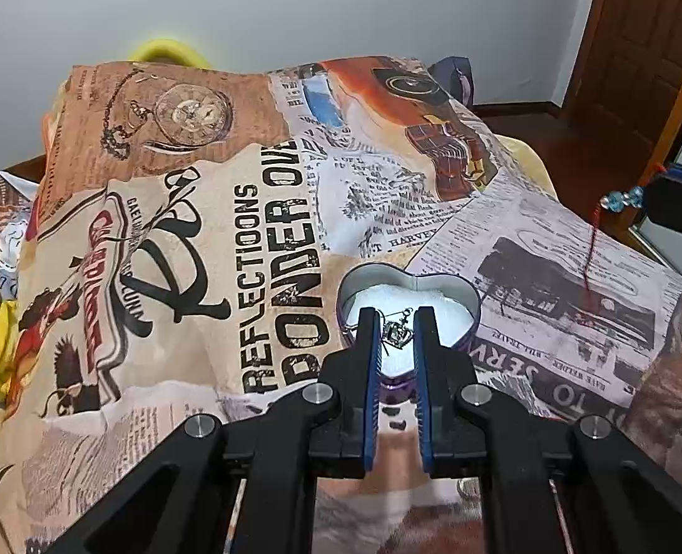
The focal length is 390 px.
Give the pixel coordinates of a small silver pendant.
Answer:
(398, 332)

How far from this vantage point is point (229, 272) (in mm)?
312

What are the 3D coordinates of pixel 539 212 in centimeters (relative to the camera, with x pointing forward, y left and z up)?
(37.3, -21.4, 6.6)

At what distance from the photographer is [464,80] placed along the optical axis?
1.297m

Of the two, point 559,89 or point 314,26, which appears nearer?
point 314,26

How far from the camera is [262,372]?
250mm

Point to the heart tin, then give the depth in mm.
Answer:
(463,298), 264 mm

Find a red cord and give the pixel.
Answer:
(592, 246)

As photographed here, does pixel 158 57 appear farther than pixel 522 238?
Yes

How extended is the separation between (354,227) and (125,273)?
0.664 feet

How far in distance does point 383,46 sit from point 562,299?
4.703ft

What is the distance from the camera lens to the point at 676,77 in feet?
3.418

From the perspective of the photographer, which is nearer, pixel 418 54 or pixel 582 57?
pixel 418 54

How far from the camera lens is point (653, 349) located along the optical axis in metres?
0.232

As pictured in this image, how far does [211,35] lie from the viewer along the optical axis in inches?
43.51

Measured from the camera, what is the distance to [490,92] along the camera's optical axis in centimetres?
171.3

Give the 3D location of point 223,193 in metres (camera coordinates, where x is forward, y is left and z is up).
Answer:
(0.354, 0.115, 0.077)

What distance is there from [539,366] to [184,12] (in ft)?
4.575

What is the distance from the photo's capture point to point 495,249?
330 millimetres

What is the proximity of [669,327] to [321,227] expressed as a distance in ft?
1.089

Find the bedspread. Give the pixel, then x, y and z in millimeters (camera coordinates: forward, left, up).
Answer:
(160, 320), at (261, 133, -35)
